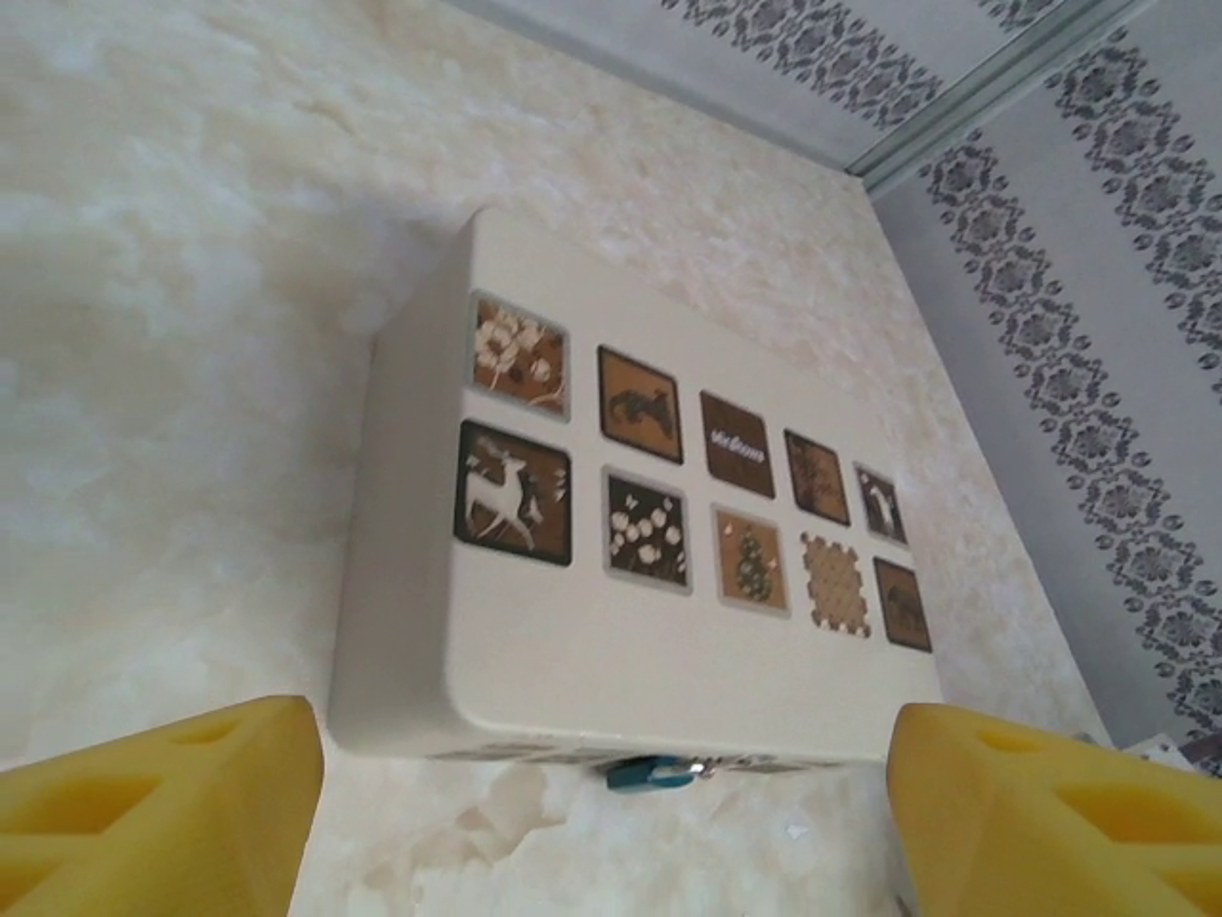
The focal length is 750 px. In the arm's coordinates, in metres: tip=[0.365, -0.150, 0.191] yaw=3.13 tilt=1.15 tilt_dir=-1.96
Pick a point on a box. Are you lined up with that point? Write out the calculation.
Box: pixel (573, 658)
Where the gripper would land, going straight down: (201, 842)
Error right in the picture ≈ 0.063 m
Error up in the picture ≈ 0.046 m
Picture right, in the arm's axes = (cos(yaw), sin(yaw)) = (cos(3.13), sin(3.13)) = (-1.000, 0.012)
Picture up, in the arm's axes = (-sin(yaw), cos(yaw)) = (-0.012, -1.000)
Move = error right × picture right + error up × picture up = 0.063 × (-1.000, 0.012) + 0.046 × (-0.012, -1.000) = (-0.064, -0.045) m
Goal = tip + move = (0.365, -0.150) + (-0.064, -0.045) = (0.301, -0.195) m
Length of the move = √((-0.064)² + (-0.045)²) = 0.078 m
Lined up (within 0.02 m)? 0.078 ≥ 0.02, so no
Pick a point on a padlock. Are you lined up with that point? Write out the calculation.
Padlock: pixel (657, 772)
Where the gripper would land, going straight down: (201, 842)
Error right in the picture ≈ 0.141 m
Error up in the picture ≈ 0.030 m
Picture right, in the arm's axes = (cos(yaw), sin(yaw)) = (cos(3.13), sin(3.13)) = (-1.000, 0.012)
Picture up, in the arm's axes = (-sin(yaw), cos(yaw)) = (-0.012, -1.000)
Move = error right × picture right + error up × picture up = 0.141 × (-1.000, 0.012) + 0.030 × (-0.012, -1.000) = (-0.141, -0.028) m
Goal = tip + move = (0.365, -0.150) + (-0.141, -0.028) = (0.224, -0.178) m
Length of the move = √((-0.141)² + (-0.028)²) = 0.144 m
Lined up (within 0.02 m)? 0.144 ≥ 0.02, so no
